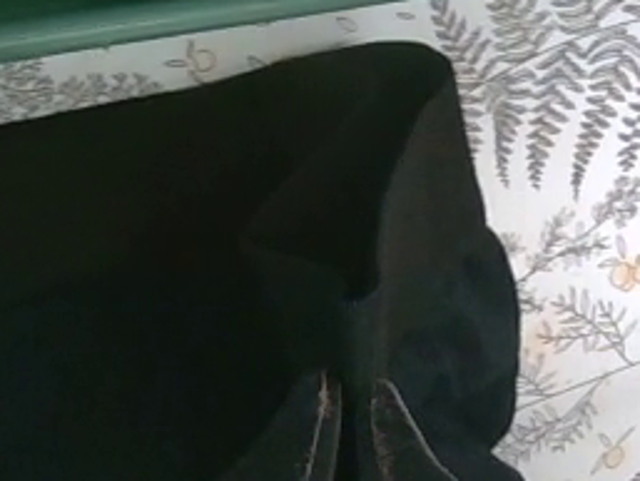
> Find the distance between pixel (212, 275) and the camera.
248 mm.
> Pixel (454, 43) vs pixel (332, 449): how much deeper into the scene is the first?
166 mm.
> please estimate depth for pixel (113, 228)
240 mm.
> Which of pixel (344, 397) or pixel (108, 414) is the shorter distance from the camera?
Pixel (344, 397).
